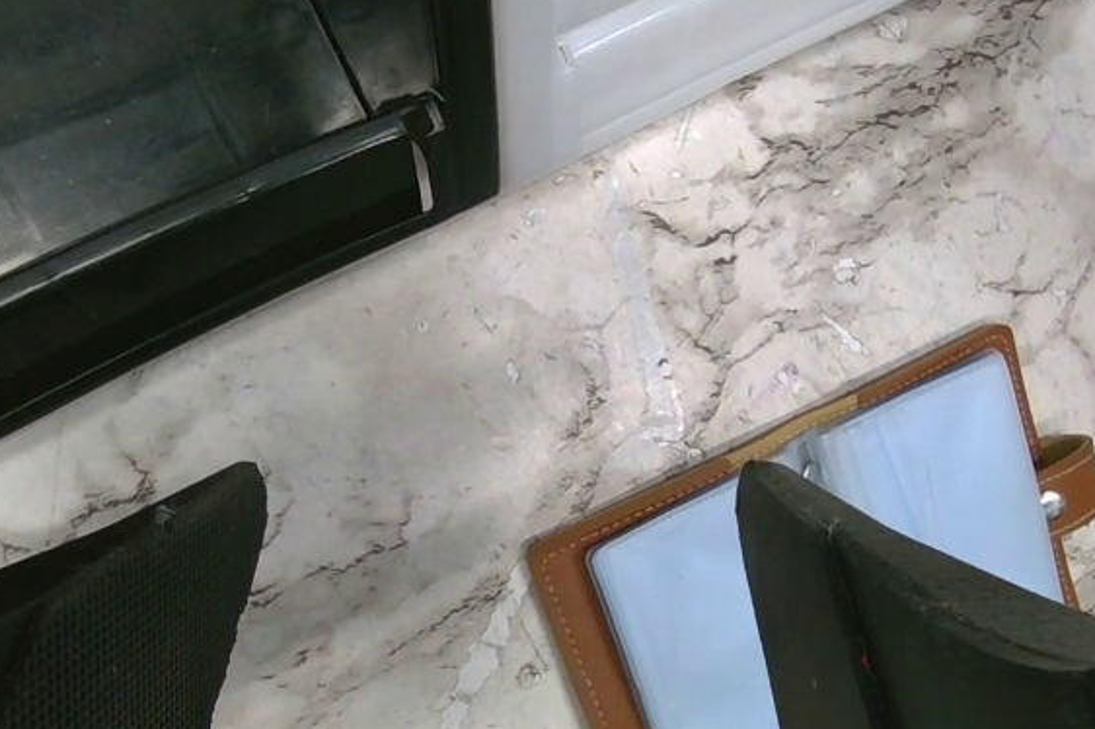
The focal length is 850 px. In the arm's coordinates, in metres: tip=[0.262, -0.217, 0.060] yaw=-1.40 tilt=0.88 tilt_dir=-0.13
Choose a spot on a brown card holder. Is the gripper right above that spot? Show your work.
Brown card holder: pixel (1064, 453)
Going straight down, the gripper lands at: (435, 447)
Error right in the picture ~ 0.187 m
Error up in the picture ~ -0.009 m
Picture right, in the arm's axes = (cos(yaw), sin(yaw)) = (cos(-1.40), sin(-1.40)) = (0.170, -0.985)
Picture up, in the arm's axes = (-sin(yaw), cos(yaw)) = (0.985, 0.170)
Move = error right * picture right + error up * picture up = 0.187 * (0.170, -0.985) + (-0.009) * (0.985, 0.170) = (0.023, -0.186) m
New position = tip + move = (0.262, -0.217) + (0.023, -0.186) = (0.285, -0.403) m
Length of the move = sqrt(0.023**2 + (-0.186)**2) = 0.187 m
Lined up (within 0.02 m)? 0.187 >= 0.02, so no
